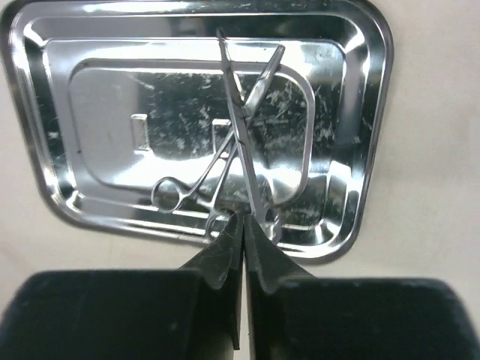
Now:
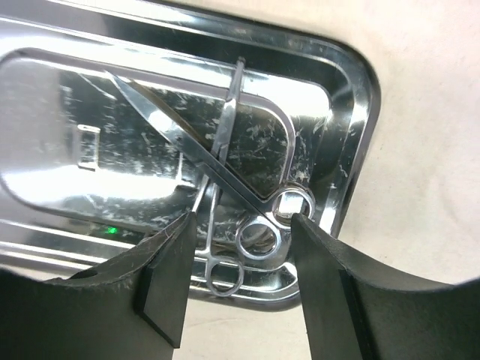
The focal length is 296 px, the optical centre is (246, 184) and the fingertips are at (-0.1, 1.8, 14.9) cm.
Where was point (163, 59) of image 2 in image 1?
[187, 46]
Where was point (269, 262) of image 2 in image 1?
[307, 221]
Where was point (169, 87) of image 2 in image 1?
[194, 70]
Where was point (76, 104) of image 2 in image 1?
[126, 98]
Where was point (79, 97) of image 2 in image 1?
[127, 92]
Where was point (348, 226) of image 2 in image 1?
[379, 179]
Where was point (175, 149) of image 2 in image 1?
[208, 124]
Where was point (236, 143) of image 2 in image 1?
[259, 111]
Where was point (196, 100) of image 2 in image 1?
[218, 78]
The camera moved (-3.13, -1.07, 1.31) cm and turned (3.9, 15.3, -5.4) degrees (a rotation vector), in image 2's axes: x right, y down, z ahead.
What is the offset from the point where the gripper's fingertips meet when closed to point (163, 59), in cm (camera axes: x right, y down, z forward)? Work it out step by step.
Same point in image 1: (187, 46)
Lens distortion: small
With the camera's turn undone = (187, 46) rotated by (-3.9, -15.3, 5.4) degrees = (115, 50)
Shift in x = 115 - 163 = -48 px
Pixels from centre = 115 - 246 = -131 px
Depth = (focal length * move right - pixels from centre * move ahead) / shift = (296 * (-3.13) - (-131) * 1.31) / (-48) = (-926.48 - (-171.61)) / (-48) = -754.87 / (-48) = 15.7 cm
Right of the camera = (x - centre x) * depth / focal length = (163 - 246) * 15.7 / 296 = -4.4 cm
Down from the camera = (y - centre y) * depth / focal length = (59 - 184) * 15.7 / 296 = -6.6 cm
Offset = (right, down, depth) - fingertips = (-4.4, -6.6, 15.7) - (-0.1, 1.8, 14.9) = (-4.3, -8.4, 0.8) cm
Between the fingers? no
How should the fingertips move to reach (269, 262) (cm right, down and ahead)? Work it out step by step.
Same point in image 1: (307, 221)
Lens distortion: small
With the camera's turn undone = (307, 221) rotated by (-3.9, -15.3, 5.4) degrees = (223, 243)
Shift in x = 223 - 269 = -46 px
Pixels from centre = 223 - 246 = -23 px
Depth = (focal length * move right - pixels from centre * move ahead) / shift = (296 * (-3.13) - (-23) * 1.31) / (-46) = (-926.48 - (-30.13)) / (-46) = -896.35 / (-46) = 19.5 cm
Right of the camera = (x - centre x) * depth / focal length = (269 - 246) * 19.5 / 296 = 1.5 cm
Down from the camera = (y - centre y) * depth / focal length = (262 - 184) * 19.5 / 296 = 5.1 cm
Offset = (right, down, depth) - fingertips = (1.5, 5.1, 19.5) - (-0.1, 1.8, 14.9) = (1.6, 3.3, 4.6) cm
Between the fingers? no
